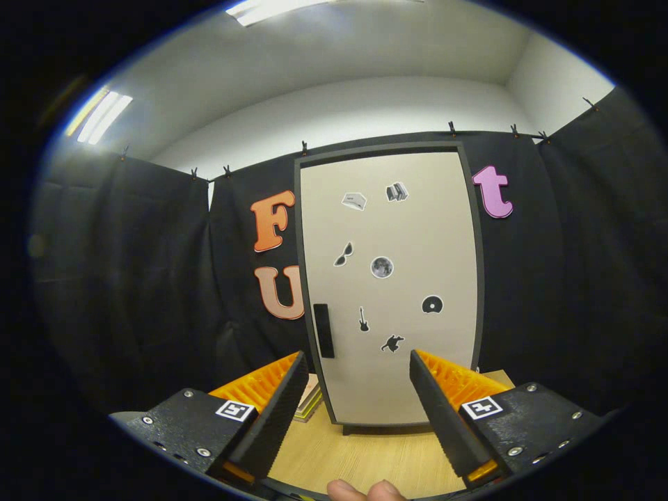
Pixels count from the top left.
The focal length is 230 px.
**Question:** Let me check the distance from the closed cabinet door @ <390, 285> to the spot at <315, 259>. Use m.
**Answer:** About 0.161 metres

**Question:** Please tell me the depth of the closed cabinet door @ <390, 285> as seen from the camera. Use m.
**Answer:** About 0.417 metres

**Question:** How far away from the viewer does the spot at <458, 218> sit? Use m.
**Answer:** About 0.384 metres

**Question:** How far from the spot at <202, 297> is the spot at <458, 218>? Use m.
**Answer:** About 1.210 metres

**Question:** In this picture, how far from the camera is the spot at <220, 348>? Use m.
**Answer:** About 1.002 metres

